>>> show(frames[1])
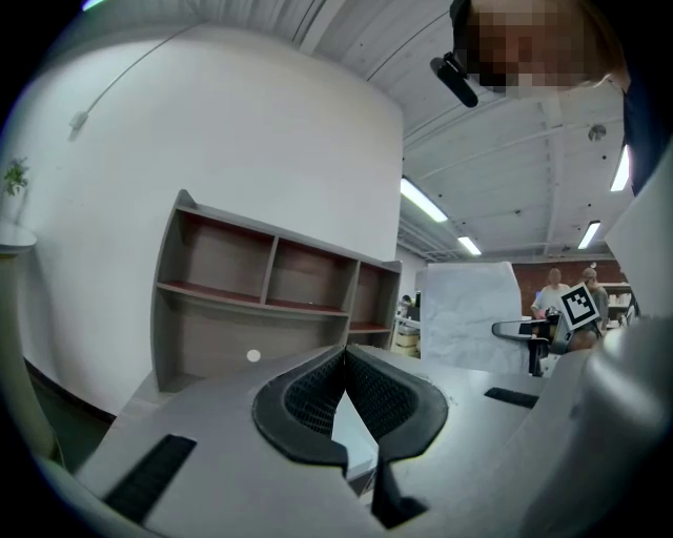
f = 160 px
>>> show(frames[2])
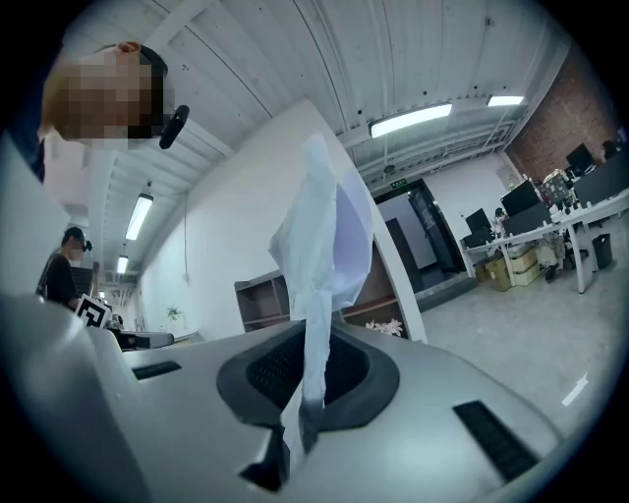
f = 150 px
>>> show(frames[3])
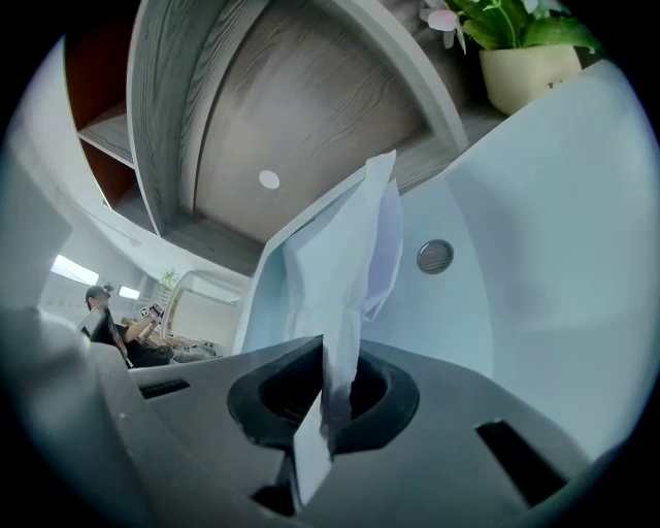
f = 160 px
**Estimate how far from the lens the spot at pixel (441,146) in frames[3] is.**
It's 19.2 cm away.

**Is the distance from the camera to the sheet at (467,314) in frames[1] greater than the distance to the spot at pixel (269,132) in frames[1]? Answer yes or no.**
No.

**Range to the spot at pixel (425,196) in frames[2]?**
Maybe 301.7 cm.

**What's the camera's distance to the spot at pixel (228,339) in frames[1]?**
Close to 46.6 cm.

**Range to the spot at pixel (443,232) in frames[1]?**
338.1 cm or so.

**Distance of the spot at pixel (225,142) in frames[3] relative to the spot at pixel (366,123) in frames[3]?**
Straight line: 25.7 cm.

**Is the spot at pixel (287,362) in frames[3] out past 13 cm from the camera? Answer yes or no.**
No.

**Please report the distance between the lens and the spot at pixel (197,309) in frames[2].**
Roughly 122.3 cm.

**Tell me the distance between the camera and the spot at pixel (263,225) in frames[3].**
Roughly 44.5 cm.

